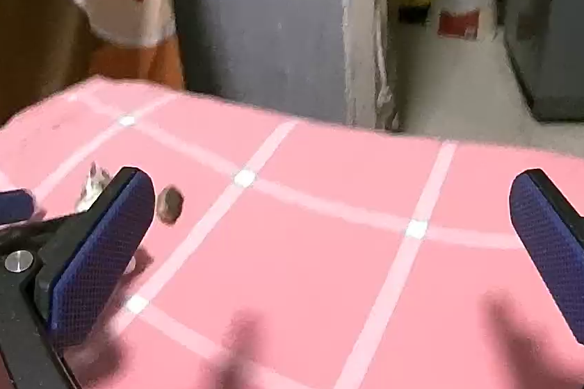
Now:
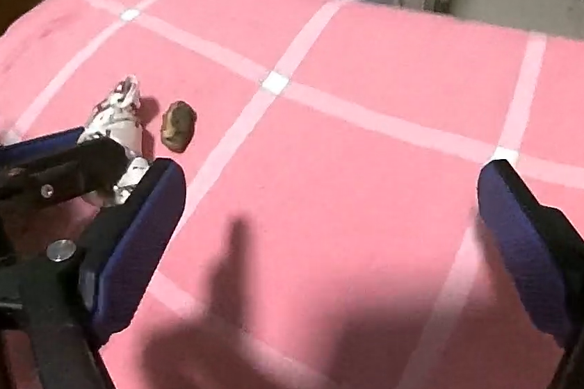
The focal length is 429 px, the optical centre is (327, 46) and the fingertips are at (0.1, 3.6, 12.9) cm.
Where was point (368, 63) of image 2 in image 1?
[318, 164]
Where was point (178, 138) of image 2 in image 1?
[170, 212]
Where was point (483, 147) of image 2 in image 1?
[418, 225]
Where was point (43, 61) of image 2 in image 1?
[54, 148]
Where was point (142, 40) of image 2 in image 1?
[138, 141]
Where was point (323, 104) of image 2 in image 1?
[284, 194]
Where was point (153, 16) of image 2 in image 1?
[146, 122]
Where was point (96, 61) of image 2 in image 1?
[100, 153]
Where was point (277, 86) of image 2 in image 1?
[246, 180]
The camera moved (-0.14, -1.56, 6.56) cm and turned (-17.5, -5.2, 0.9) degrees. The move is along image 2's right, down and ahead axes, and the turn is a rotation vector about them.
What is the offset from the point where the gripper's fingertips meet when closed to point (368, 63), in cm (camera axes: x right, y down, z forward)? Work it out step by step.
Match in image 1: (318, 164)
Lens distortion: too large to triangulate
Estimated depth ~ 19.8 cm
Right of the camera = (x - centre x) * depth / focal length = (368 - 327) * 19.8 / 429 = 1.9 cm
Down from the camera = (y - centre y) * depth / focal length = (63 - 46) * 19.8 / 429 = 0.8 cm
Offset = (right, down, depth) - fingertips = (1.9, 0.8, 19.8) - (0.1, 3.6, 12.9) = (1.8, -2.8, 6.9) cm
Would closing now pinch that exact spot? no
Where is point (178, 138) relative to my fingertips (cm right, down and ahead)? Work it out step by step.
Match in image 1: (170, 212)
Lens distortion: too large to triangulate
Estimated depth ~ 17.4 cm
Right of the camera ~ -6.4 cm
Down from the camera ~ 3.9 cm
Offset = (right, down, depth) - fingertips = (-6.4, 3.9, 17.4) - (0.1, 3.6, 12.9) = (-6.5, 0.3, 4.5) cm
Would closing now pinch that exact spot? no
